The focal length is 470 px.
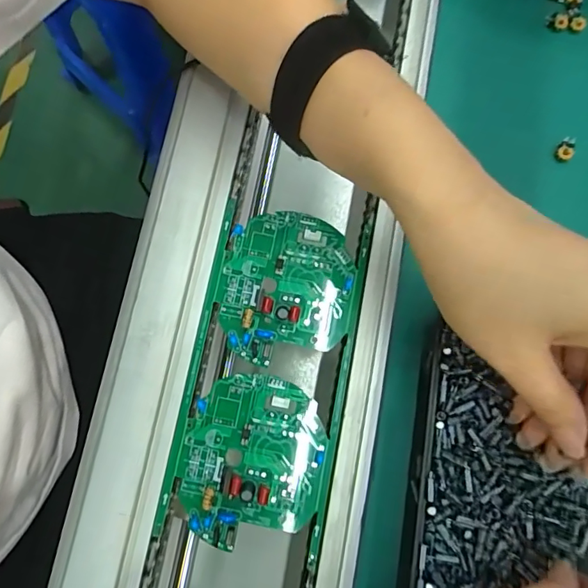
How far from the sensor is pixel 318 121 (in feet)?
0.71

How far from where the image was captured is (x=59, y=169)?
1.13 meters

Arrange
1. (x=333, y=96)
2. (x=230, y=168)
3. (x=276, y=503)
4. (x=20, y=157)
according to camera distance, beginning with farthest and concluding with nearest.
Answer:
(x=20, y=157)
(x=230, y=168)
(x=276, y=503)
(x=333, y=96)

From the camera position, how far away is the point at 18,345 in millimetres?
308

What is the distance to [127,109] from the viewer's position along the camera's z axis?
919 millimetres

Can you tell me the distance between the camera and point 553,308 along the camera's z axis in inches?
7.00

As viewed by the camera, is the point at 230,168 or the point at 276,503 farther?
the point at 230,168

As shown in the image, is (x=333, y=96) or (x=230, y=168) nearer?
(x=333, y=96)

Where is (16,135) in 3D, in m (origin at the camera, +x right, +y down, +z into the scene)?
(-0.652, -0.374, 1.092)

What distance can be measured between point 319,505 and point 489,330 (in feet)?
0.50

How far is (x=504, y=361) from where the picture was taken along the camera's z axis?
0.19 m

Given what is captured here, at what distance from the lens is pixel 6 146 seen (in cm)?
109.3

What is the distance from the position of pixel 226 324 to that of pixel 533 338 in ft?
0.57

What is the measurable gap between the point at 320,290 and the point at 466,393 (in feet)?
0.34

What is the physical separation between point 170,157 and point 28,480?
0.28m

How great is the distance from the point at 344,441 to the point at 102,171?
107.9 centimetres

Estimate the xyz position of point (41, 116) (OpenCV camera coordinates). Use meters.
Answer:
(-0.594, -0.418, 1.090)

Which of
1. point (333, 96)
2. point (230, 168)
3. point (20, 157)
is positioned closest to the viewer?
point (333, 96)

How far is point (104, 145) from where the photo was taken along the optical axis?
3.707ft

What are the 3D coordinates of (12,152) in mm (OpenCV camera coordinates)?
(-668, -336, 1100)

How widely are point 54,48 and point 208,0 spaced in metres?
1.01

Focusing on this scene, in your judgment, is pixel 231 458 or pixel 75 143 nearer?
pixel 231 458

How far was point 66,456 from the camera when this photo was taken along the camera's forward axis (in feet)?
1.36
